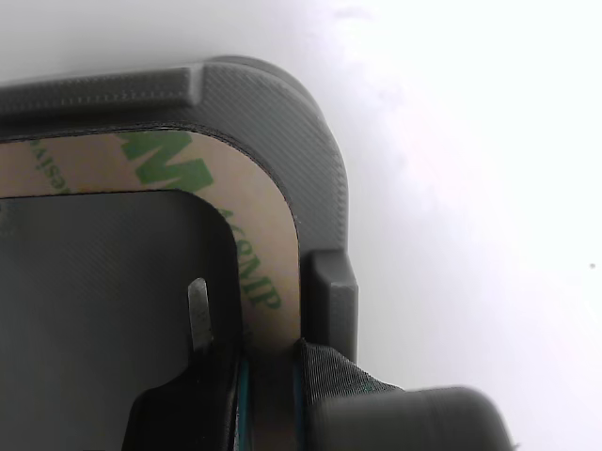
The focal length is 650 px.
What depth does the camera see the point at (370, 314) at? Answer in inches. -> 8.5
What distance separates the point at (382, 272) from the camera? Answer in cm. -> 21.1
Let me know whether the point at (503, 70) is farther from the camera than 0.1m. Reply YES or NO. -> YES
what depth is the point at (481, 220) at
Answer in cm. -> 20.8
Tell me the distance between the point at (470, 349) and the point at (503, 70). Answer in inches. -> 3.9
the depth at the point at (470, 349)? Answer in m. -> 0.222
